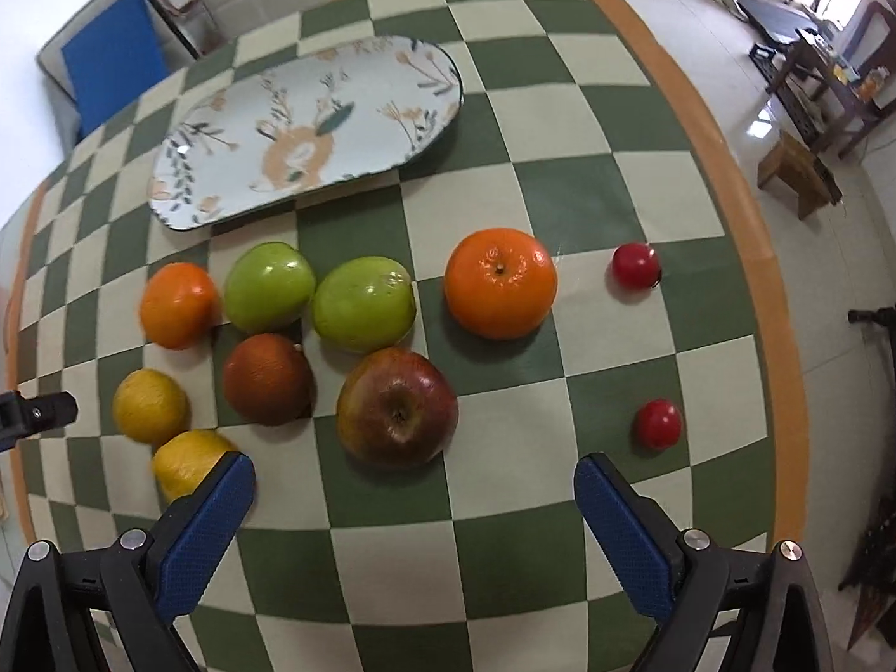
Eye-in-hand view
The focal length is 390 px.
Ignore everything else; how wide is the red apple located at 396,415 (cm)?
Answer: 6.1 cm
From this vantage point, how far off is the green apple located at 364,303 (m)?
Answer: 0.203 m
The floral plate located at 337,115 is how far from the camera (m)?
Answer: 0.270 m
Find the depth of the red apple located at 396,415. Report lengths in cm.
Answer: 18.5 cm
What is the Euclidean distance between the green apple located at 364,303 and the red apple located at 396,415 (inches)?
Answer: 2.4 in
